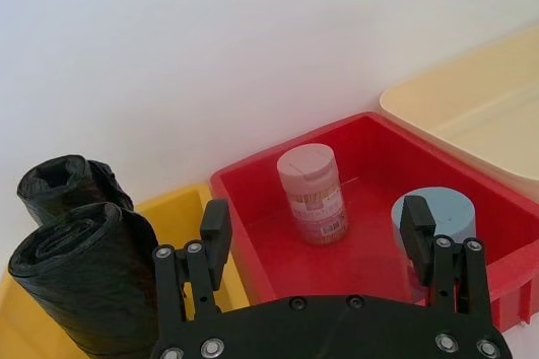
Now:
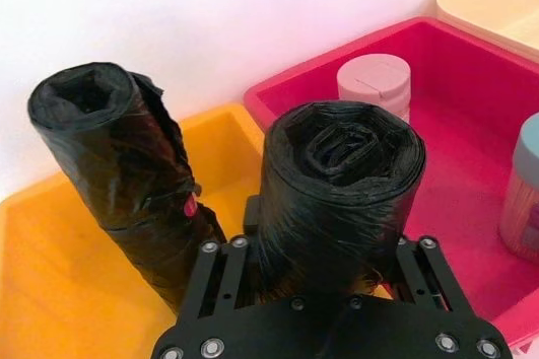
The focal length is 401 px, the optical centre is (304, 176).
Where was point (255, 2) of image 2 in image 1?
[217, 106]
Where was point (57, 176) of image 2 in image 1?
hidden
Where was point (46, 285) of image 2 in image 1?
[34, 326]
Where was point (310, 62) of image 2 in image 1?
[268, 150]
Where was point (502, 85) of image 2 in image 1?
[419, 168]
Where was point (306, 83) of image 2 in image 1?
[263, 167]
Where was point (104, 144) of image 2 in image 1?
[59, 208]
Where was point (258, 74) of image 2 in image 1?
[223, 160]
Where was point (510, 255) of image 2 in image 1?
hidden
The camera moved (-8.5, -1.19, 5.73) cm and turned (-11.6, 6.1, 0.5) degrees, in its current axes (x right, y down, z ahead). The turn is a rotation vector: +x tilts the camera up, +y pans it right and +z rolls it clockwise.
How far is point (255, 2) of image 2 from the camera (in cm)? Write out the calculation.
Match in image 1: (217, 106)
Lens distortion: small
Without the rotation = (217, 106) rotated by (11.6, -6.1, -0.5) degrees = (163, 15)
Parallax in x = 163 − 255 = -92 px
Pixels from centre = 163 − 304 = -141 px
Depth = (focal length × move right − pixels from centre × move ahead) / parallax = (401 × (-8.5) − (-141) × 5.73) / (-92) = (-3408.5 − (-807.93)) / (-92) = -2600.57 / (-92) = 28.3 cm
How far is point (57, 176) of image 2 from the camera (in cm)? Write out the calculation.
Match in image 1: hidden, so can't triangulate
Depth ≈ 26.4 cm
